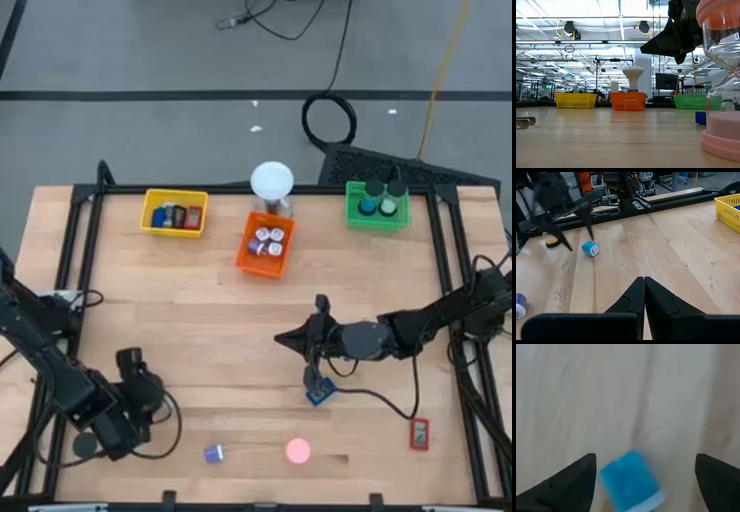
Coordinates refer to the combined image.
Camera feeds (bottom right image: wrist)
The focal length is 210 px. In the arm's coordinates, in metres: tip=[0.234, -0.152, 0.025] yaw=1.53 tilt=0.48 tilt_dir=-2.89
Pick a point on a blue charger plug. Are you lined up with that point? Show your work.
Blue charger plug: pixel (631, 485)
Going straight down, the gripper lands at: (646, 459)
Error right in the picture ≈ -0.007 m
Error up in the picture ≈ -0.013 m
Picture right, in the arm's axes = (cos(yaw), sin(yaw)) = (cos(1.53), sin(1.53)) = (0.041, 0.999)
Picture up, in the arm's axes = (-sin(yaw), cos(yaw)) = (-0.999, 0.041)
Move = error right × picture right + error up × picture up = -0.007 × (0.041, 0.999) + (-0.013) × (-0.999, 0.041) = (0.013, -0.008) m
New position = tip + move = (0.234, -0.152) + (0.013, -0.008) = (0.247, -0.160) m
Distance to move = √(0.013² + (-0.008)²) = 0.015 m
Lined up (within 0.02 m)? 0.015 < 0.02, so yes
